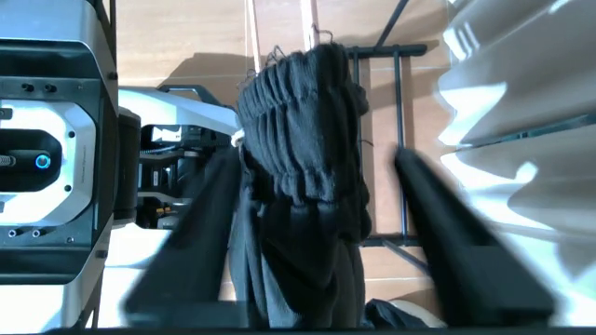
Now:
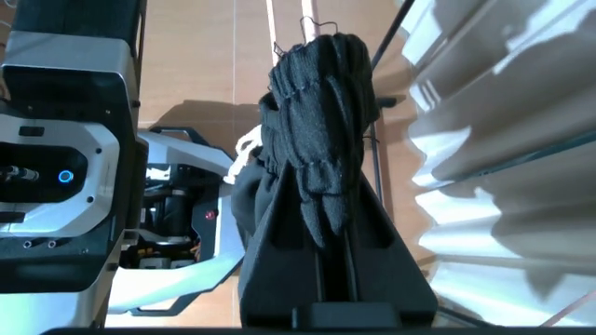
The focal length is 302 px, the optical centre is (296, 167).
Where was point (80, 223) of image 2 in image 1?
[61, 212]
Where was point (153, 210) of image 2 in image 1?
[168, 171]
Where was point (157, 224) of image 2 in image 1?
[172, 186]
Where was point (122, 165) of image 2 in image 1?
[101, 147]
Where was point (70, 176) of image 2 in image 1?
[47, 161]
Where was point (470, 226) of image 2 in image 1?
[498, 192]
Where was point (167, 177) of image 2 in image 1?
[178, 138]
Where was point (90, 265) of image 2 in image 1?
[77, 254]
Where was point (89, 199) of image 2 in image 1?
[67, 188]
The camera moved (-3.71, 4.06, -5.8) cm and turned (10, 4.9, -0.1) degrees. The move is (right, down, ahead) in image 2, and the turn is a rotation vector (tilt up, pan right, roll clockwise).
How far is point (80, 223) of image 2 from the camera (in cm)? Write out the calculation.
Match in image 1: (61, 212)
Lens distortion: small
With the camera's turn undone = (61, 212) rotated by (-10, -4.9, 0.1) degrees = (4, 273)
Shift in x = 4 − 80 = -76 px
Pixels from centre = 4 − 296 = -292 px
Depth = (focal length × move right − pixels from centre × move ahead) / shift = (302 × (-3.71) − (-292) × (-5.8)) / (-76) = (-1120.42 − 1693.6) / (-76) = -2814.02 / (-76) = 37.0 cm
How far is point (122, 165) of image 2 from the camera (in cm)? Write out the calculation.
Match in image 1: (101, 147)
Lens distortion: small
With the camera's turn undone = (101, 147) rotated by (-10, -4.9, 0.1) degrees = (61, 200)
Shift in x = 61 − 122 = -61 px
Pixels from centre = 61 − 296 = -235 px
Depth = (focal length × move right − pixels from centre × move ahead) / shift = (302 × (-3.71) − (-235) × (-5.8)) / (-61) = (-1120.42 − 1363) / (-61) = -2483.42 / (-61) = 40.7 cm
